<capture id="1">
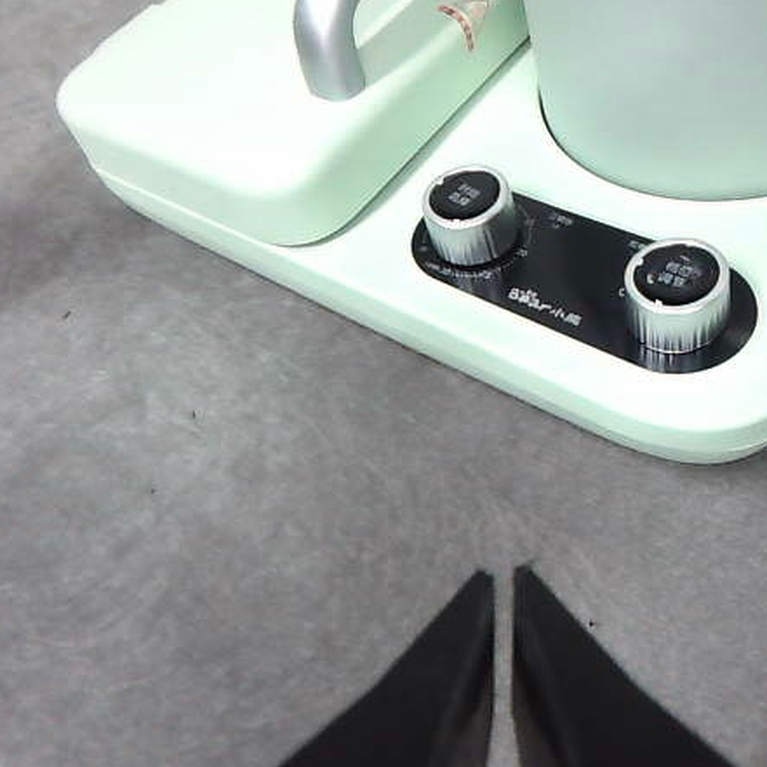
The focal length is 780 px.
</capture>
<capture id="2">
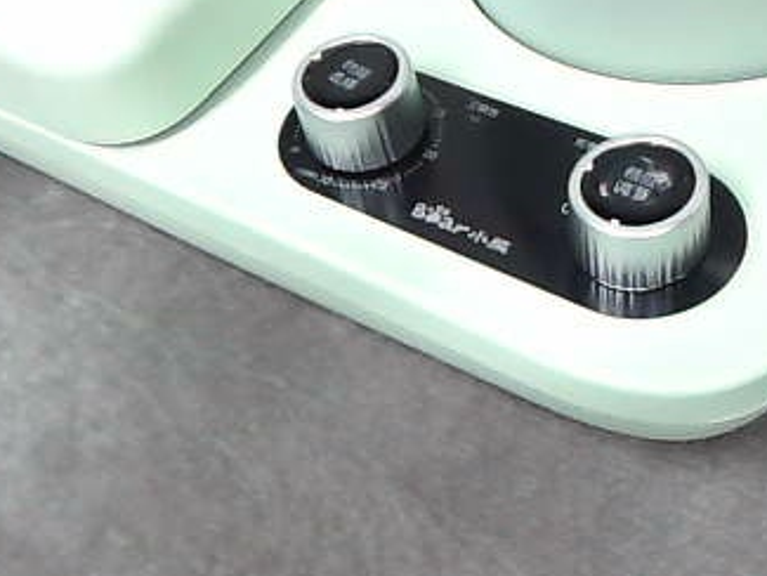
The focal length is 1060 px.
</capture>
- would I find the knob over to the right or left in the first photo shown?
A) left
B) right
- B
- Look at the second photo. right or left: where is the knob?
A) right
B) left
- A
